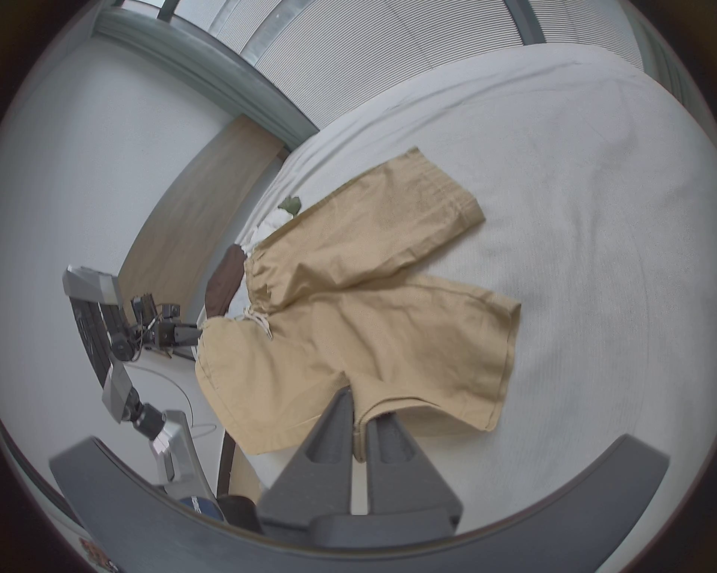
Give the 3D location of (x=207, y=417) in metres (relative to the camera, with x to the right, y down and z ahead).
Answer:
(-0.902, 0.785, 0.838)

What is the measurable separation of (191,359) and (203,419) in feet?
1.432

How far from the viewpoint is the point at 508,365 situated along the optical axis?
0.116m

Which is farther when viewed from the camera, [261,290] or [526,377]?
[261,290]

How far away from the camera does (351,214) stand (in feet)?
1.067

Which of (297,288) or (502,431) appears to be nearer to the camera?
(502,431)

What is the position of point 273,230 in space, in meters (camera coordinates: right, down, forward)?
(-0.229, -0.154, 0.488)

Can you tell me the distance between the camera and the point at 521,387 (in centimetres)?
10.4

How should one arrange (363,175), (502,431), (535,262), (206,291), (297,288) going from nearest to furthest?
1. (502,431)
2. (535,262)
3. (297,288)
4. (363,175)
5. (206,291)

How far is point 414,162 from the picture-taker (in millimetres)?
288

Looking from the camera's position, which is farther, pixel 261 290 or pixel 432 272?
pixel 261 290

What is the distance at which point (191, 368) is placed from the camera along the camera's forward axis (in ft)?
2.604

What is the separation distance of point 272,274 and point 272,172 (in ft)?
3.860

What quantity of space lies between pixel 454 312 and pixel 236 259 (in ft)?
2.134

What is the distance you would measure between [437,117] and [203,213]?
1.108 m

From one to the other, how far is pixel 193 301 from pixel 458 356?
1120mm

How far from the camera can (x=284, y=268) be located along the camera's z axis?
1.227 ft

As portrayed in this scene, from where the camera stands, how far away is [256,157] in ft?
3.319

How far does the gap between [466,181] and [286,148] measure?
1456 millimetres

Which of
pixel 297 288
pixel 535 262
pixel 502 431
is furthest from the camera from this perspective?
pixel 297 288

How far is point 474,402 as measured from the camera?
0.398ft

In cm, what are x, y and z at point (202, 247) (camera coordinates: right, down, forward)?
(-79.8, -20.5, 81.8)

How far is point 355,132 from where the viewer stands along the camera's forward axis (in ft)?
1.706
